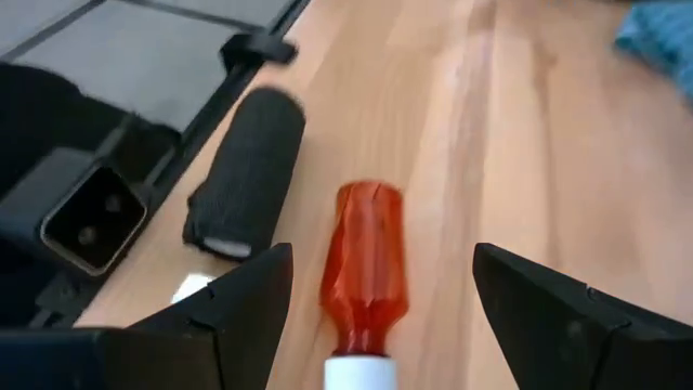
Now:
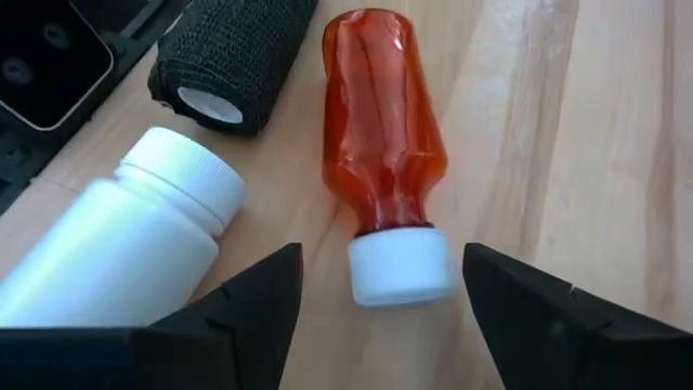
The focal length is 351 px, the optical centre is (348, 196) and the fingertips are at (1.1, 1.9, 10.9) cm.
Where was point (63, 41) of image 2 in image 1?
[116, 206]
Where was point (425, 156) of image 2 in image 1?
[392, 302]
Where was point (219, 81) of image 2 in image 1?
[236, 232]
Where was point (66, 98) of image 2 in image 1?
[112, 245]
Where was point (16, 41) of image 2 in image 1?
[89, 215]
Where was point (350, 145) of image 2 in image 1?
[340, 286]
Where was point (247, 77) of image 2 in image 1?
[255, 226]
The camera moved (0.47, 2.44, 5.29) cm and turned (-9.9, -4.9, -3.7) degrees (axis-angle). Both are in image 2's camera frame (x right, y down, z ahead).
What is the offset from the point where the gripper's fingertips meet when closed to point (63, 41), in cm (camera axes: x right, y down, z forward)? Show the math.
Match in image 1: (116, 206)
Lens distortion: small
Without the rotation = (116, 206) rotated by (9.9, 4.9, 3.7) degrees = (156, 132)
Parallax in x = 156 - 63 = 93 px
Pixels from centre = 156 - 348 = -192 px
Depth = (focal length * move right - pixels from centre * move ahead) / parallax = (351 * 0.47 - (-192) * 5.29) / 93 = (164.97 - (-1015.68)) / 93 = 1180.65 / 93 = 12.7 cm
Right of the camera = (x - centre x) * depth / focal length = (63 - 348) * 12.7 / 351 = -10.3 cm
Down from the camera = (y - centre y) * depth / focal length = (41 - 196) * 12.7 / 351 = -5.6 cm
From the fingertips = (right, down, depth) - fingertips = (-10.3, -5.6, 12.7) - (1.1, 1.9, 10.9) = (-11.4, -7.5, 1.8) cm
Would the fingertips close on that exact spot? no
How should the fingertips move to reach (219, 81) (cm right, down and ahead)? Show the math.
Match in image 1: (236, 232)
Lens distortion: small
Without the rotation = (236, 232) rotated by (9.9, 4.9, 3.7) degrees = (268, 165)
Parallax in y = 165 - 81 = 84 px
Pixels from centre = 165 - 196 = -31 px
Depth = (focal length * move down - pixels from centre * move ahead) / parallax = (351 * 2.44 - (-31) * 5.29) / 84 = (856.44 - (-163.99)) / 84 = 1020.43 / 84 = 12.1 cm
Right of the camera = (x - centre x) * depth / focal length = (219 - 348) * 12.1 / 351 = -4.4 cm
Down from the camera = (y - centre y) * depth / focal length = (81 - 196) * 12.1 / 351 = -4.0 cm
From the fingertips = (right, down, depth) - fingertips = (-4.4, -4.0, 12.1) - (1.1, 1.9, 10.9) = (-5.5, -5.9, 1.2) cm
Would the fingertips close on that exact spot? no
